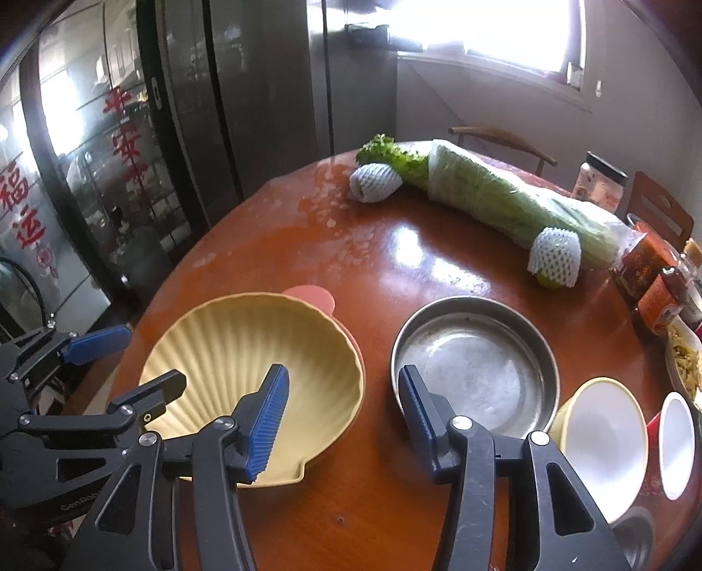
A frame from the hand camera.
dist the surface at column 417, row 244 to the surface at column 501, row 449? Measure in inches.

10.0 in.

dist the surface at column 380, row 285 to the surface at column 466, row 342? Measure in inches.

3.8 in.

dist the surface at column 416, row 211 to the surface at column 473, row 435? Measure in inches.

12.6 in.

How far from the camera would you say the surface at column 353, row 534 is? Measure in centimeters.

12.3 cm.

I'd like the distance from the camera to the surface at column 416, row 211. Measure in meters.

0.340 m.

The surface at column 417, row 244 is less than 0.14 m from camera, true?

No.

